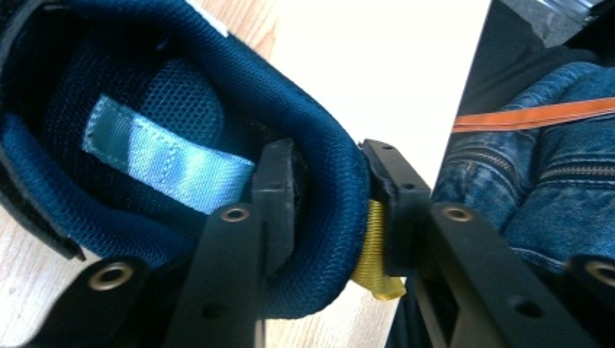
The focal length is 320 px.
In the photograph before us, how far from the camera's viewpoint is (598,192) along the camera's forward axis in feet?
0.573

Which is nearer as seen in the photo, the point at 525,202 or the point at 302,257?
the point at 302,257

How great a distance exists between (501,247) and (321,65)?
0.139 m

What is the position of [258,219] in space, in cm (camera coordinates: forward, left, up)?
(7.4, 1.1, -1.1)

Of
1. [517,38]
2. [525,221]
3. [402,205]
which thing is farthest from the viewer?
[517,38]

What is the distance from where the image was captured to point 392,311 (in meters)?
0.176

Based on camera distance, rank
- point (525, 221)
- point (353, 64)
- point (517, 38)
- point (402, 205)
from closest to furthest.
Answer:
1. point (402, 205)
2. point (353, 64)
3. point (525, 221)
4. point (517, 38)

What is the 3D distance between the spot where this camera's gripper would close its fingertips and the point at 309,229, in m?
0.029

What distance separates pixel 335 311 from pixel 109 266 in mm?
133

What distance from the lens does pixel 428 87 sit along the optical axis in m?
0.190

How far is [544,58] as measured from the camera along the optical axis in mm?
267

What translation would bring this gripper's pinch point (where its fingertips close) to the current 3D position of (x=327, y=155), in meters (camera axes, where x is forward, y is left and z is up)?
(-0.015, -0.001, 0.001)

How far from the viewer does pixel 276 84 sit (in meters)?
0.113

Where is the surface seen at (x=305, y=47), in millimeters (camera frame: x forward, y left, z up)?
(175, 1, 71)

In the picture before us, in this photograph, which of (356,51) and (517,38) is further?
(517,38)

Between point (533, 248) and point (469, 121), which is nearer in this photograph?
point (533, 248)

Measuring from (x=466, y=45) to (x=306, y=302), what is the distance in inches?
7.49

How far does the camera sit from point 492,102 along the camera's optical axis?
0.859ft

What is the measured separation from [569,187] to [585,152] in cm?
2.5

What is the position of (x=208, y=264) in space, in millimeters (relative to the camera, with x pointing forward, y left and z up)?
(60, 19, -17)

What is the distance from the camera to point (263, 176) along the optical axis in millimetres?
86

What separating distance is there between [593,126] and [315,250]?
22.0 centimetres

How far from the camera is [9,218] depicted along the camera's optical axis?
14.1 centimetres

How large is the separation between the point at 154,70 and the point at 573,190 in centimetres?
23.0

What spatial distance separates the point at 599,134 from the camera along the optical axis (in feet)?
0.632

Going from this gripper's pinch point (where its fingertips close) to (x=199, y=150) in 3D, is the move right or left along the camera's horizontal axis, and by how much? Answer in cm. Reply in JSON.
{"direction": "left", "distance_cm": 4.6}

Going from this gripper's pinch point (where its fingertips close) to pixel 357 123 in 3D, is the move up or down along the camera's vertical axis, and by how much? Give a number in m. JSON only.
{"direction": "up", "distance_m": 0.024}
